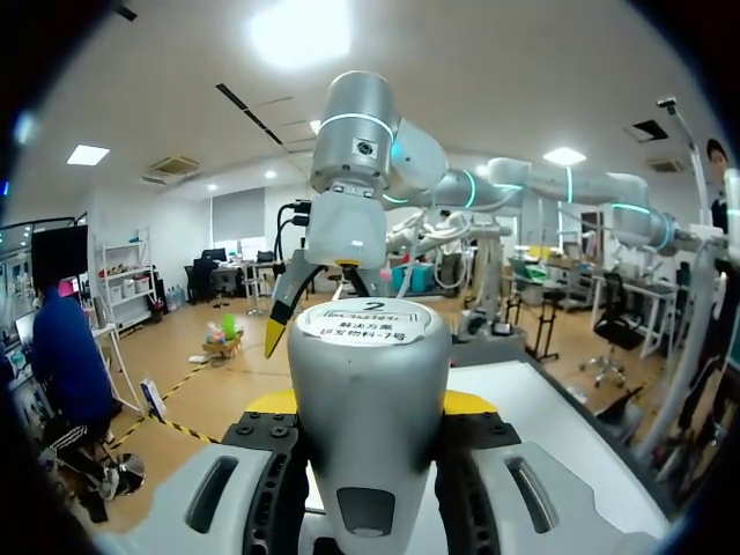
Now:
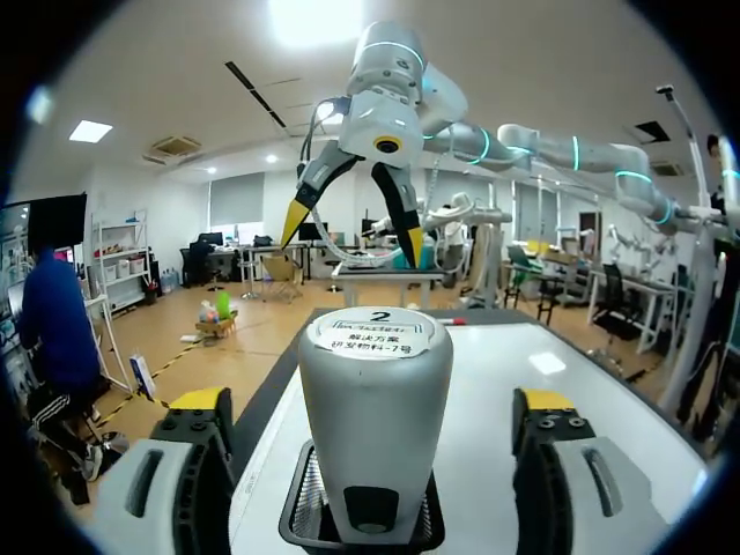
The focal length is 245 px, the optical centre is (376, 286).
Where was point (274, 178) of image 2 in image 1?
[274, 193]
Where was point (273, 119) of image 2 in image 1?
[269, 137]
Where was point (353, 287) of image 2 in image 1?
hidden
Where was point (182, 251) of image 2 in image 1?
[186, 268]
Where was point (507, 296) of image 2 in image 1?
[508, 307]
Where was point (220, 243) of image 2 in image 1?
[223, 259]
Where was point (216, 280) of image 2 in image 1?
[221, 296]
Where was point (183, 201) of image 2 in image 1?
[185, 219]
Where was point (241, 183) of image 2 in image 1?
[242, 198]
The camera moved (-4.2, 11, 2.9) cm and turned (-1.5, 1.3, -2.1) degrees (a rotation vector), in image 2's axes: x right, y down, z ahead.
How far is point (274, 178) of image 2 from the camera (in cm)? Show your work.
In image 1: (274, 193)
Lens distortion: too large to triangulate
Depth ≈ 471.3 cm
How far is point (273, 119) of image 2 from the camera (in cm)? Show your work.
In image 1: (269, 137)
Lens distortion: too large to triangulate
Depth ≈ 252.2 cm
